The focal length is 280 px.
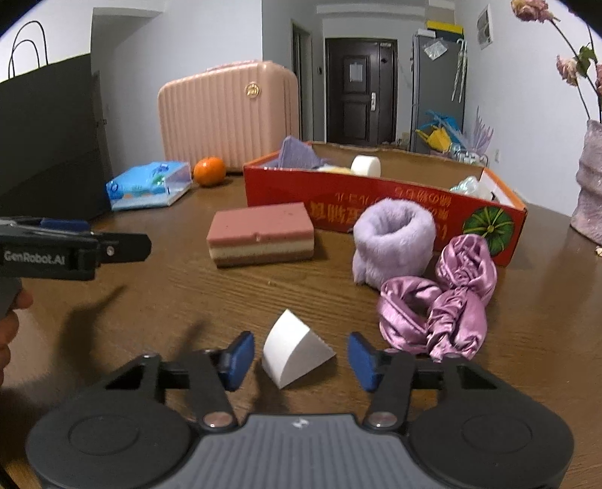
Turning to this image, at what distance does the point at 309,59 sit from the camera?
10.162 ft

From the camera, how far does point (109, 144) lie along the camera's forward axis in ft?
10.362

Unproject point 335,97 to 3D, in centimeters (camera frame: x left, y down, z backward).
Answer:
(-55.6, -287.2, -395.5)

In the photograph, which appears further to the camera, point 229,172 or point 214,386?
point 229,172

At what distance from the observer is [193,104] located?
473 millimetres

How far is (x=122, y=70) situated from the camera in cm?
243.6

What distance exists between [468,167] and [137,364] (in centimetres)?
50.4

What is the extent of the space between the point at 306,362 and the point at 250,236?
133 millimetres

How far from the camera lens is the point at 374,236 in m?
0.199

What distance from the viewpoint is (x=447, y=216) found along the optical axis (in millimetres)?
250

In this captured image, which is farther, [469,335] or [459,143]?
[459,143]

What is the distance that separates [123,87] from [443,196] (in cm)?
420.5

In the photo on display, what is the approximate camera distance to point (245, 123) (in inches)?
18.67

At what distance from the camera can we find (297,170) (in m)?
0.289

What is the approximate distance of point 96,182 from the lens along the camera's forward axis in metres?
0.396

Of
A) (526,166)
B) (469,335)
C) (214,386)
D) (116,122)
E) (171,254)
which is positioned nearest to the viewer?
(214,386)

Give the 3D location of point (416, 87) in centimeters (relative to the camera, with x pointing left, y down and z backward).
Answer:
(-114.8, -184.3, -218.8)

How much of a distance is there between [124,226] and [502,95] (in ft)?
6.629

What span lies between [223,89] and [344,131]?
14.392 ft

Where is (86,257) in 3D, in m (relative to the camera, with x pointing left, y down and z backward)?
(0.094, -0.006, -0.095)

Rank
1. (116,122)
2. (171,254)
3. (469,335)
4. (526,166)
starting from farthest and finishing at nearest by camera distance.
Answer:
1. (116,122)
2. (526,166)
3. (171,254)
4. (469,335)

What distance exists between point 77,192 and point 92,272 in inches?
16.91

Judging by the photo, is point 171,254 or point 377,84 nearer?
point 171,254
